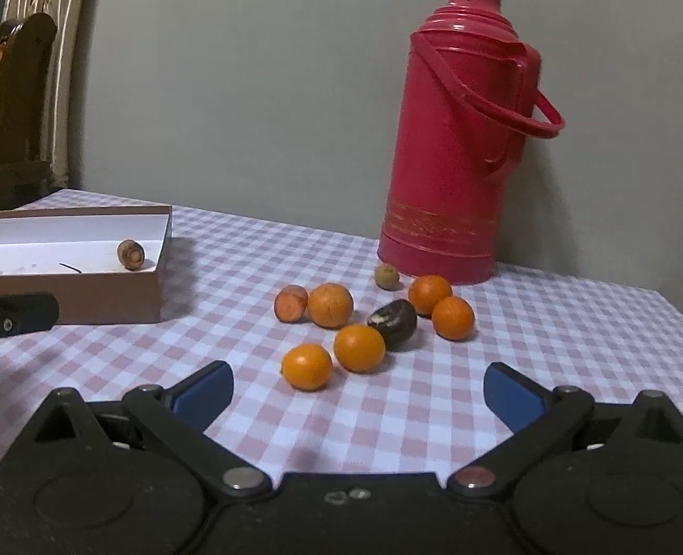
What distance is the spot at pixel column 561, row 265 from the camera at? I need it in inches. 21.4
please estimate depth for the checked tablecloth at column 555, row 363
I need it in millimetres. 305
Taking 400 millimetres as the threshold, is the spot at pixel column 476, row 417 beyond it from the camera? no
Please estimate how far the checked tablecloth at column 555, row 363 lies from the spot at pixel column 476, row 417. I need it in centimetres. 12.1
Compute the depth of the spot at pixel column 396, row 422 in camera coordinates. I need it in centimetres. 23.1
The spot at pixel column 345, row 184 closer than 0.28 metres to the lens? no
